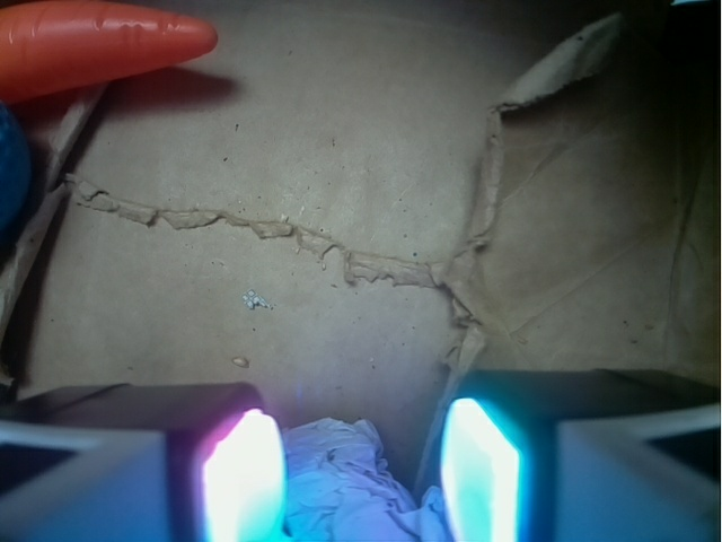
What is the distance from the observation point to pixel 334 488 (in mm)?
73

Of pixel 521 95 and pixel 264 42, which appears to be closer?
pixel 521 95

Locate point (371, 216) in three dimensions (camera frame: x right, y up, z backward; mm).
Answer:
(7, 14, -88)

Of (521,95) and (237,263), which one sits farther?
(237,263)

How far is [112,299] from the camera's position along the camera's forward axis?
87mm

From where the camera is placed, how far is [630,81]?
80 mm

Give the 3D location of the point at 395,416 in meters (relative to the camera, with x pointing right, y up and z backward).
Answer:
(0.012, -0.031, -0.083)

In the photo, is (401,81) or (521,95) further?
(401,81)

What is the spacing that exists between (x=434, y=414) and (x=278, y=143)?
0.073 m

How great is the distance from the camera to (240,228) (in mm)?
89

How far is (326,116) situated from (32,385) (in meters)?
0.098

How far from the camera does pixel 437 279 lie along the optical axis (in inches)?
3.28

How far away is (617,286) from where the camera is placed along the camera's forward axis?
3.21 inches

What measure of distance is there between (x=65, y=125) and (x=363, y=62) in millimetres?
75

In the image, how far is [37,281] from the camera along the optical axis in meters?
0.087

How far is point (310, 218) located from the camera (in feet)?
0.290

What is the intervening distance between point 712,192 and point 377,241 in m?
0.077

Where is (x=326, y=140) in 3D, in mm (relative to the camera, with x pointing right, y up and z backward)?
(-4, 33, -90)

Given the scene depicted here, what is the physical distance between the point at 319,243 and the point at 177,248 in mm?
34

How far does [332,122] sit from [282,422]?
72mm

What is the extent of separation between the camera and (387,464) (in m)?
0.080
